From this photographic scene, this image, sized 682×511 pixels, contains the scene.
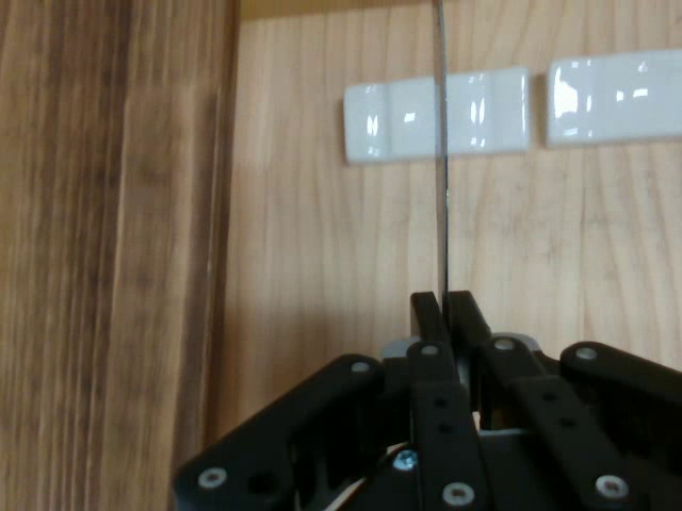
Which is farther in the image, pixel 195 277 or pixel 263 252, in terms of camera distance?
pixel 263 252

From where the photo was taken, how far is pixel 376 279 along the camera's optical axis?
1.261ft

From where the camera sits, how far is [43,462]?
306mm

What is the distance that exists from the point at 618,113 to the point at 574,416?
274 millimetres

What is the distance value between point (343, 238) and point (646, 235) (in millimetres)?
167

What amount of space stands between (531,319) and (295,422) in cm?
26.2

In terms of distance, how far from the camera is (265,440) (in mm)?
117

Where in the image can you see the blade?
(439,148)

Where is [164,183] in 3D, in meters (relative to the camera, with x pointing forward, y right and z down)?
(0.305, -0.083, -0.034)

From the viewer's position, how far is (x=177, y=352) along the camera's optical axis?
0.295 meters

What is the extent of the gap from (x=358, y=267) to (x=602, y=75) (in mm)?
170

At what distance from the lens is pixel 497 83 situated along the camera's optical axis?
1.169ft

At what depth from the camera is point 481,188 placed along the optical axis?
0.371 m

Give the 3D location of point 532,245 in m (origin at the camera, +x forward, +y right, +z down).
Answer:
(0.362, 0.107, -0.005)

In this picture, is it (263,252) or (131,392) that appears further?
(263,252)

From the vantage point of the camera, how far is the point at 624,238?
0.350m

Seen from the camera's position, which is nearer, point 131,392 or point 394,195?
point 131,392

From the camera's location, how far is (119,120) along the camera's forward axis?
0.315 metres
